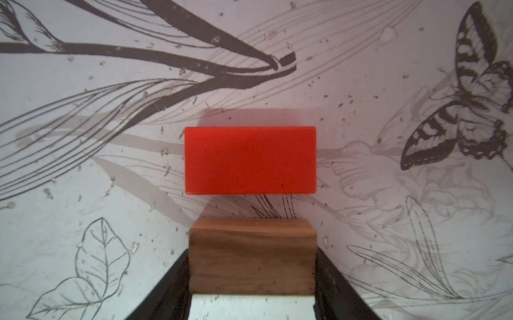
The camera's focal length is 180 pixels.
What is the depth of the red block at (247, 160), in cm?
8.3
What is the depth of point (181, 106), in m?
0.096
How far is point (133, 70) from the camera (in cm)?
9.5
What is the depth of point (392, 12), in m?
0.097
